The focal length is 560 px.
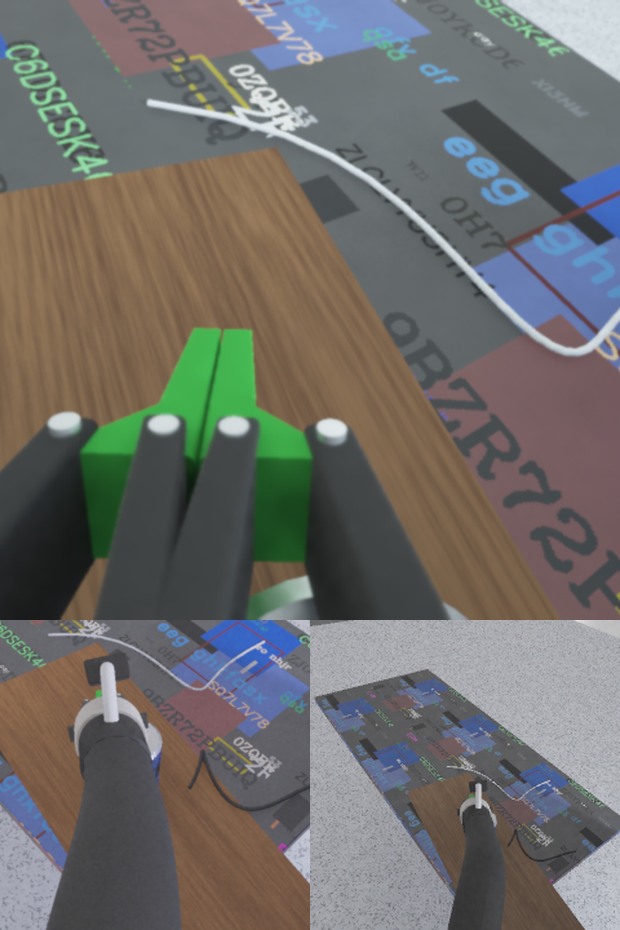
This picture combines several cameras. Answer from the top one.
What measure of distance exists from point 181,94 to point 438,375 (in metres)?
0.244

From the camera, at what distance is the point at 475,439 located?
9.66 inches

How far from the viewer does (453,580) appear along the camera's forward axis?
8.23 inches

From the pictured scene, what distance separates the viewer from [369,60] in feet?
1.377

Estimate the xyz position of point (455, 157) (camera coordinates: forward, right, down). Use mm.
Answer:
(363, 93, -97)

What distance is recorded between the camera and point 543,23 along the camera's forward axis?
2.508 metres

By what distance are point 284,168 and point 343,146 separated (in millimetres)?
46

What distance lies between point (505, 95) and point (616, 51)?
2509 millimetres

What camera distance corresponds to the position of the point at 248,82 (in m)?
0.379

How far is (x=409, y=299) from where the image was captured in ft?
0.942

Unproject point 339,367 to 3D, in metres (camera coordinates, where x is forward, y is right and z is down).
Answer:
(0.256, 0.014, 0.026)

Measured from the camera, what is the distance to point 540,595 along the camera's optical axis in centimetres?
21.1

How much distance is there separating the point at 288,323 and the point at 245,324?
2.0cm

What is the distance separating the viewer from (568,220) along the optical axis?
0.343m

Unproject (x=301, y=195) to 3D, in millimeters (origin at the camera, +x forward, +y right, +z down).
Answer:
(320, -5, -66)

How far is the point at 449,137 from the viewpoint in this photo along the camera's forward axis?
14.79 inches

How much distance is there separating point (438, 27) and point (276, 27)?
0.449 ft
